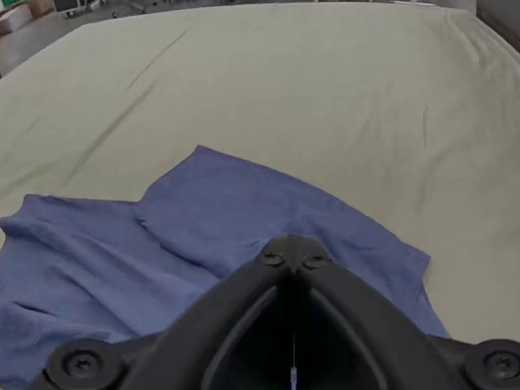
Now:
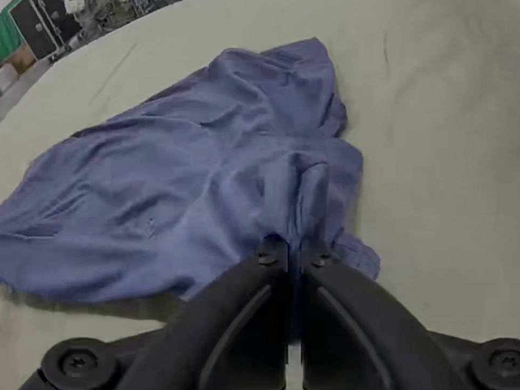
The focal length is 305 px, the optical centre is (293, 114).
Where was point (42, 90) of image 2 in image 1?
[67, 50]
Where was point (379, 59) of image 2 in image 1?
[416, 128]
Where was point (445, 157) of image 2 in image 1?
[459, 226]
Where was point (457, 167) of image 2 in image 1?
[467, 236]
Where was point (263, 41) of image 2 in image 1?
[313, 79]
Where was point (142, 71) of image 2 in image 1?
[186, 69]
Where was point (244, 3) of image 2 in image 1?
[292, 32]
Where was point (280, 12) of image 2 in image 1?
[329, 54]
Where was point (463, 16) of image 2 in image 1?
[491, 106]
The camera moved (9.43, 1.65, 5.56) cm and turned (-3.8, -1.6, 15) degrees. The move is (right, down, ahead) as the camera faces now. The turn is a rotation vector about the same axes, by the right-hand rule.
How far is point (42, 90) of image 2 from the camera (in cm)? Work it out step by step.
In image 1: (67, 50)
Lens distortion: too large to triangulate
Estimated depth ≈ 104.1 cm
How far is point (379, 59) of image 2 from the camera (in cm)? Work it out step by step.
In image 1: (416, 128)
Lens distortion: too large to triangulate
Estimated depth ≈ 43.6 cm
